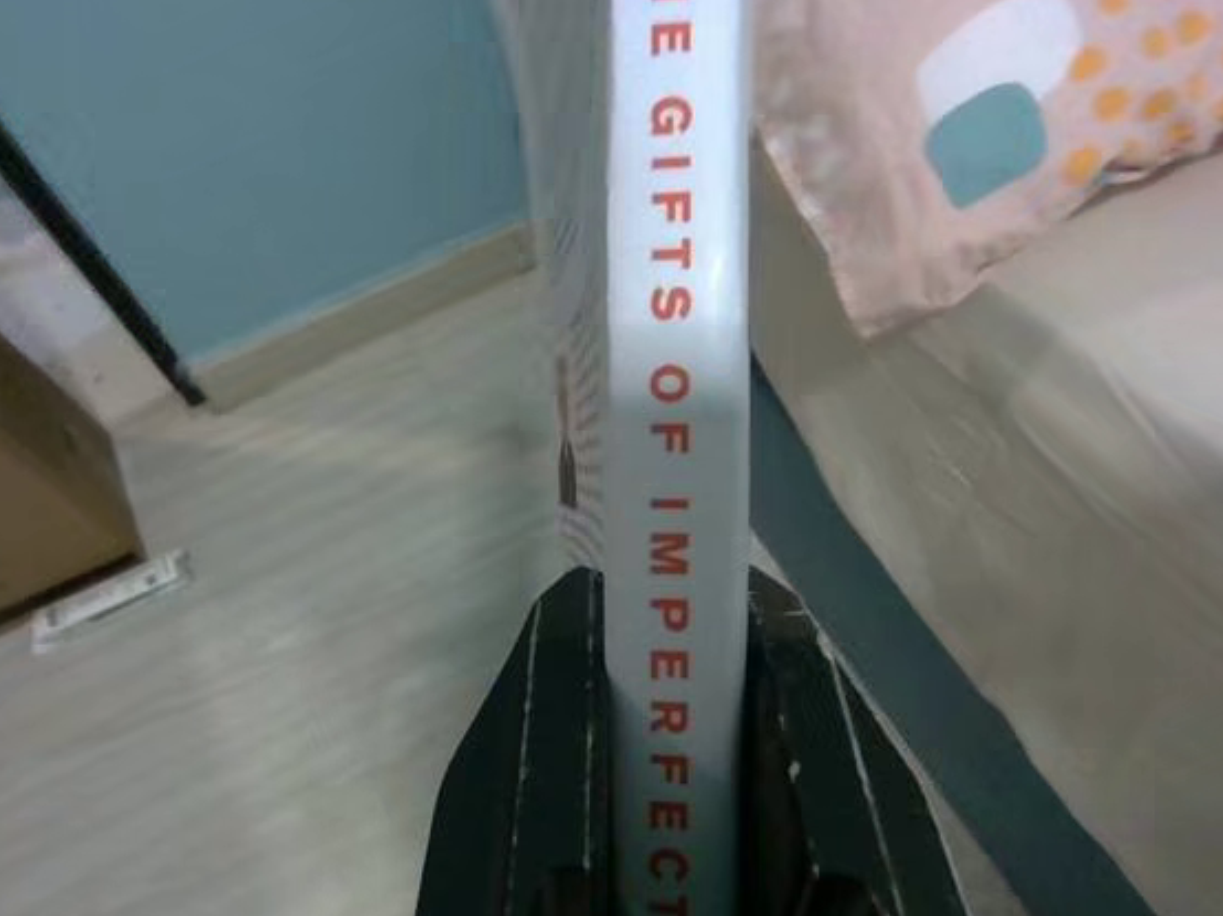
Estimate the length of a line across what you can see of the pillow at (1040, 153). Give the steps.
True size ≈ 19.5 cm
Edge pixels: (771, 153), (1199, 153)
Apparent size = 1199 − 771 = 428 px
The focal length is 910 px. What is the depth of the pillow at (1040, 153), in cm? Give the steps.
Depth = focal length × true size ÷ apparent size = 910 × 19.5 ÷ 428 = 41.5 cm
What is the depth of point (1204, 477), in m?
0.361
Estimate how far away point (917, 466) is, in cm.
51.6
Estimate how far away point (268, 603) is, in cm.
86.0
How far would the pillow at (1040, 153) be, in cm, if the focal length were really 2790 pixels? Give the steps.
Depth = focal length × true size ÷ apparent size = 2790 × 19.5 ÷ 428 = 127.1 cm
